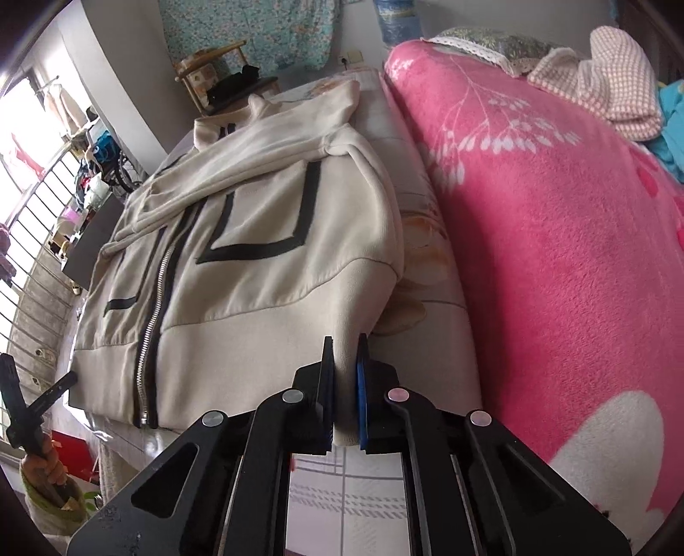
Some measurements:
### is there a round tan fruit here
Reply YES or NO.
NO

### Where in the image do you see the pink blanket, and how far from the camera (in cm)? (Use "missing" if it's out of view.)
x=535, y=214, 14.4 cm

